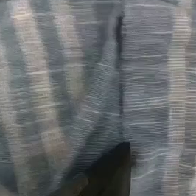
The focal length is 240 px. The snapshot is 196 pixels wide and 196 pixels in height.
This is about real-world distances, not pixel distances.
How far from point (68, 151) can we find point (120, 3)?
0.235 ft

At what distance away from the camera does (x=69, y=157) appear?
0.350 ft

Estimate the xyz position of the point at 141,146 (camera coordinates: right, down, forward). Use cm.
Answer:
(2.0, 2.3, 11.1)

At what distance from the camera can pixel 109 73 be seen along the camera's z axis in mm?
110

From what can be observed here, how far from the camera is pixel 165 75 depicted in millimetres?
110

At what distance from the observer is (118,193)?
0.08m

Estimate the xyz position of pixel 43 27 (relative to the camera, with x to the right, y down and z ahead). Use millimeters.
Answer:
(-23, -30, 111)

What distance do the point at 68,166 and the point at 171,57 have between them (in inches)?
2.67

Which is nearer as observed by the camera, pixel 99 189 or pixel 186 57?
pixel 99 189

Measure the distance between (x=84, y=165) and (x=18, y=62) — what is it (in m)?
0.05

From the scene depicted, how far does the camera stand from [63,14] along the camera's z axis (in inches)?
4.41

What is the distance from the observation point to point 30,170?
104 millimetres

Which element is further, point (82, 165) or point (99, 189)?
point (82, 165)

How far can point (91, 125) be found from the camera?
10.9 cm

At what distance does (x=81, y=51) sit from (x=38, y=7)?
2.5 centimetres

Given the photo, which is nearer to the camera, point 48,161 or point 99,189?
point 99,189

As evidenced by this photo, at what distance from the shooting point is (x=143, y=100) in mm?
110

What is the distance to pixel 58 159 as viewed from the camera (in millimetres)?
106

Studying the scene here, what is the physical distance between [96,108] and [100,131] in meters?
0.01

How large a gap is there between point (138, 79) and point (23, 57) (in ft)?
0.17

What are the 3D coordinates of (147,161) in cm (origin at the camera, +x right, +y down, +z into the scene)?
(2.4, 3.1, 11.2)
